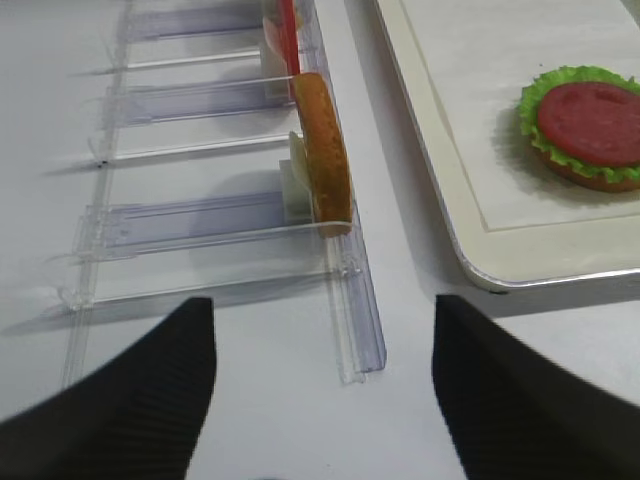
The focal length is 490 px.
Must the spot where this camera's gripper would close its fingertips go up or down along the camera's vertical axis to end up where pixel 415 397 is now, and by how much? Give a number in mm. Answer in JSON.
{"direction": "down", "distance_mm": 71}

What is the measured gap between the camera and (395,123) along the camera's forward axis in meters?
0.39

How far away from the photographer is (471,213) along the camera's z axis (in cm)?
33.6

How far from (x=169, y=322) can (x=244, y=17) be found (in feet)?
1.41

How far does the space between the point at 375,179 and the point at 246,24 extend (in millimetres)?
220

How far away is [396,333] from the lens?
291 millimetres

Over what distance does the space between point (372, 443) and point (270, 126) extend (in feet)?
0.80

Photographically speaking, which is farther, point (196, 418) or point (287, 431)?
point (287, 431)

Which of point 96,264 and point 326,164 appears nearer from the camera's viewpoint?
point 326,164

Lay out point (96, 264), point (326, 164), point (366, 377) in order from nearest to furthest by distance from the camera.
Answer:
point (326, 164), point (366, 377), point (96, 264)

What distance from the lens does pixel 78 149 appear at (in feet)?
1.25

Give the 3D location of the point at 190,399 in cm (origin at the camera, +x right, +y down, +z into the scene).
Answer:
(-2.7, 3.7, 10.1)

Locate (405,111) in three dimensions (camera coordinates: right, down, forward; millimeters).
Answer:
(68, -85, 397)

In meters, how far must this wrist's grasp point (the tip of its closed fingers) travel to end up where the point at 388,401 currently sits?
0.17

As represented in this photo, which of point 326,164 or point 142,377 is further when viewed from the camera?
point 326,164

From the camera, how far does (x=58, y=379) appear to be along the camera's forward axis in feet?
0.92

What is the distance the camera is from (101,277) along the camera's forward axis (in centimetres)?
31.8

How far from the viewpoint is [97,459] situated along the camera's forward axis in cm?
6.1

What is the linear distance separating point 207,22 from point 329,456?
0.39m

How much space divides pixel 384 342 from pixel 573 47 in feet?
1.05

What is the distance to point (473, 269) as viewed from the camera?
295mm

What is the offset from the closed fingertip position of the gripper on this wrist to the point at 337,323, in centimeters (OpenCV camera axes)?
(0.9, 3.6, 17.4)

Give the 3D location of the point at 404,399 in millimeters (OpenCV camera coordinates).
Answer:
(46, 100, 270)

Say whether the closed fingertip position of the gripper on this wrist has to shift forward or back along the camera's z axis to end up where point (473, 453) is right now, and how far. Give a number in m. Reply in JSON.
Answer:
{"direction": "back", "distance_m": 0.025}

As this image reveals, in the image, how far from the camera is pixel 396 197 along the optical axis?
0.35 m

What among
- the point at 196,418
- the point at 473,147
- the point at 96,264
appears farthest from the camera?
the point at 473,147

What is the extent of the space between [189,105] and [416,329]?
0.26m
